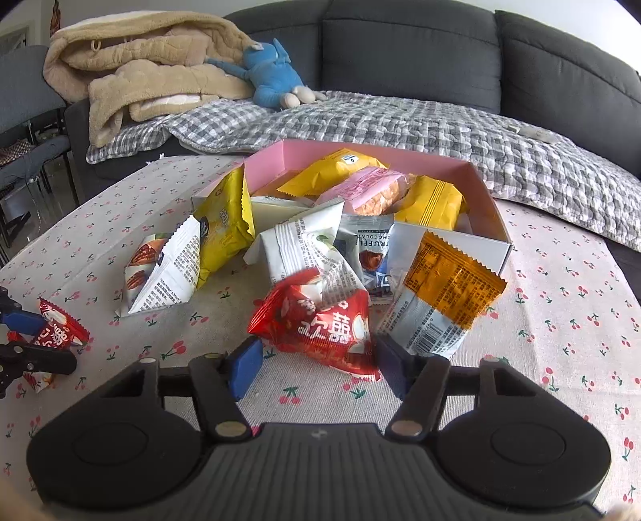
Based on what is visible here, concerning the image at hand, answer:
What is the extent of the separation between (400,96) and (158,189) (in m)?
0.697

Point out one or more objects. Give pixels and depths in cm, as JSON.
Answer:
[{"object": "pink box", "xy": [485, 200], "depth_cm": 24.0}]

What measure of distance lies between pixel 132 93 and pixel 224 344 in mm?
727

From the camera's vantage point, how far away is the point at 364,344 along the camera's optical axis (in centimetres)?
12.6

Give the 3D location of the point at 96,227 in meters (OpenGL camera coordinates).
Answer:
(-0.290, 0.059, -0.310)

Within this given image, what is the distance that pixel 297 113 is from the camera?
0.476 meters

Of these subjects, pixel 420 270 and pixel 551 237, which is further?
pixel 551 237

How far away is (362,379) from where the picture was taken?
0.151 m

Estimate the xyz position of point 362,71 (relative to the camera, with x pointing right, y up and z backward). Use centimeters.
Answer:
(13.3, 59.6, -73.3)

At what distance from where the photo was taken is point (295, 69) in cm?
81.4

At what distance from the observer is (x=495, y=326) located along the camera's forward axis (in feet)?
0.578

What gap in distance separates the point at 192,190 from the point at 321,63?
28.62 inches

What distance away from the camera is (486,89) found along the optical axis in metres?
0.644

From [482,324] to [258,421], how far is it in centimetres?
15.3

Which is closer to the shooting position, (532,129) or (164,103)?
(532,129)

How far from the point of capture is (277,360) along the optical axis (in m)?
0.161

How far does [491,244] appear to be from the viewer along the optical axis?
0.176m
